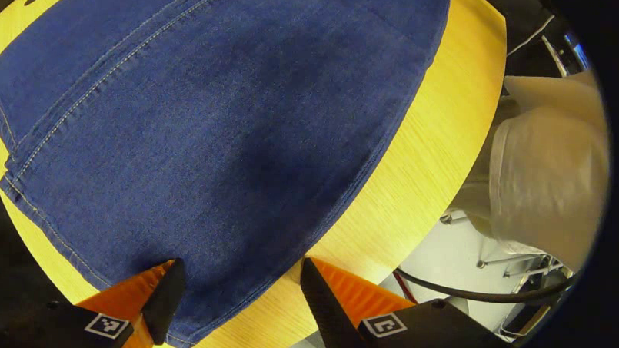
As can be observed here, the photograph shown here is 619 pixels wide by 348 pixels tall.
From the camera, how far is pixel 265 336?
0.400 feet

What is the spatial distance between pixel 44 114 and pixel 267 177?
0.16 metres

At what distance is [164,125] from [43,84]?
0.12 metres

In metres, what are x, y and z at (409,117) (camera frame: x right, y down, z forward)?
(0.069, -0.041, 0.153)

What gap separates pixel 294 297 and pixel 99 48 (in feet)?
0.73

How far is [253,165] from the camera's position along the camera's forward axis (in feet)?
0.39

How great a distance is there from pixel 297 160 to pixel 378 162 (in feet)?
0.16

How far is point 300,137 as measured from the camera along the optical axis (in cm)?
12.7

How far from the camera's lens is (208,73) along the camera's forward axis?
0.12 meters

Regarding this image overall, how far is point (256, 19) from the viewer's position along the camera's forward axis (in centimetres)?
12.7

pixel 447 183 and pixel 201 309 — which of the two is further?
pixel 447 183

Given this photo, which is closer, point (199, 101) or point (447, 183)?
point (199, 101)

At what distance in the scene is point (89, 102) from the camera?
0.318 feet

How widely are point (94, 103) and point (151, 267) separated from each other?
115 mm

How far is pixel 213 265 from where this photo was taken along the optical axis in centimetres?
11.2

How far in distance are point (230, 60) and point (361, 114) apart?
0.08 meters

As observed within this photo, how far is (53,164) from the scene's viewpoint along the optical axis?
0.09 metres

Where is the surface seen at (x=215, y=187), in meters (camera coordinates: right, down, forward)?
(-0.046, 0.008, 0.114)

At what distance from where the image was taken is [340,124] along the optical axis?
0.13 meters

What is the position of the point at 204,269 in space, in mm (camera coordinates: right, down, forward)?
(-52, 57, 110)
